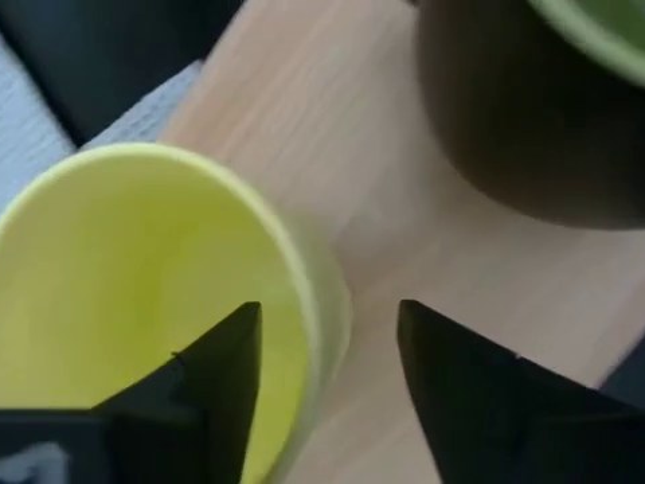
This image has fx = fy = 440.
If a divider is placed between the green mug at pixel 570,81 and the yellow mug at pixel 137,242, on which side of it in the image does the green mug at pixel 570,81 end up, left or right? right
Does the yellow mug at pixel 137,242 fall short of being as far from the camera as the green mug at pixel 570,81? no
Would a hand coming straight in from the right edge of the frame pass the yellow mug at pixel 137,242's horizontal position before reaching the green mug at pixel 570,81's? no
